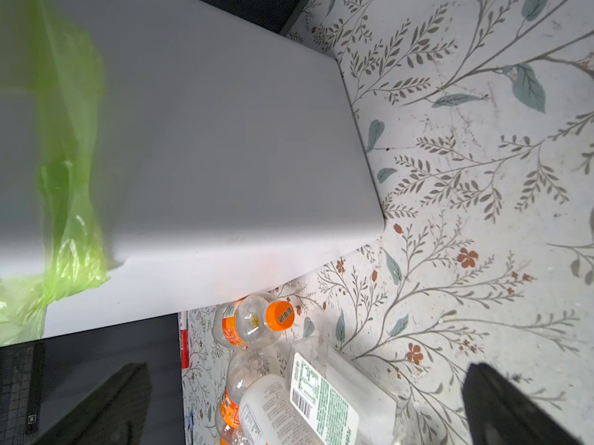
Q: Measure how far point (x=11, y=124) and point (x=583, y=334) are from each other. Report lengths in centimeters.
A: ~31 centimeters
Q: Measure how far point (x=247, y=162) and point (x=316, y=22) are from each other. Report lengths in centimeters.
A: ~24 centimeters
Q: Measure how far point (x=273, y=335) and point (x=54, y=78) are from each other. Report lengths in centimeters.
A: ~36 centimeters
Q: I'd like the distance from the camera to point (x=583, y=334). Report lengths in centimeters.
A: Approximately 18 centimeters.
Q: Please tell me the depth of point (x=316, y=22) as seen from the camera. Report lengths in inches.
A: Roughly 15 inches.
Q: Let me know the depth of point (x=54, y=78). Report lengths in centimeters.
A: Estimated at 17 centimeters.
